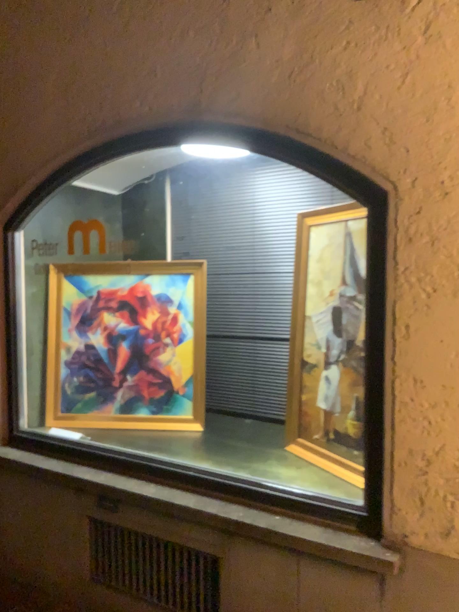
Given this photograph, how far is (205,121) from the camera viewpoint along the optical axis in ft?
6.32

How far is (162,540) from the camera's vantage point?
2.12 meters

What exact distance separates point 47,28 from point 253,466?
2136 mm

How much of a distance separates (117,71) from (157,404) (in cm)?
166

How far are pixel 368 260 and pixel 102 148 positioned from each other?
1241mm

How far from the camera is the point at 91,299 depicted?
113 inches

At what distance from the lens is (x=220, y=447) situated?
2406 millimetres

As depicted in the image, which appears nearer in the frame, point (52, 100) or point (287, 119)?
point (287, 119)

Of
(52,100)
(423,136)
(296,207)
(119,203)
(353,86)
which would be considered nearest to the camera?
(423,136)

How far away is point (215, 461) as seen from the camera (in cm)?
213

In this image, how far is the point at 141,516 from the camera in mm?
2150

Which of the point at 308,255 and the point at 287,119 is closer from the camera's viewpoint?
the point at 287,119

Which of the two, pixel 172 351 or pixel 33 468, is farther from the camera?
pixel 172 351

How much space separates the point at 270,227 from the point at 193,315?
0.66 metres

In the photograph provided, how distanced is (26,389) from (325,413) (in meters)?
1.54

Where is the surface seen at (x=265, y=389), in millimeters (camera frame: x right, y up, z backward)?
(209, -512, -2924)

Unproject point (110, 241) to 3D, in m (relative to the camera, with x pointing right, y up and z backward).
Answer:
(-0.75, 0.37, -3.27)

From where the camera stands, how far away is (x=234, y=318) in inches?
119

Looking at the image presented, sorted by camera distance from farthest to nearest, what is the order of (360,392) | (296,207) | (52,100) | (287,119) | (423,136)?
(296,207) > (52,100) > (360,392) > (287,119) > (423,136)

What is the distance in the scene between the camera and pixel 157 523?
2111mm

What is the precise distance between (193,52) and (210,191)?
3.84 feet

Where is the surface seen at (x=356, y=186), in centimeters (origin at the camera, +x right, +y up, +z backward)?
(42, 37, -170)

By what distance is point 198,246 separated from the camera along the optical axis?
313cm
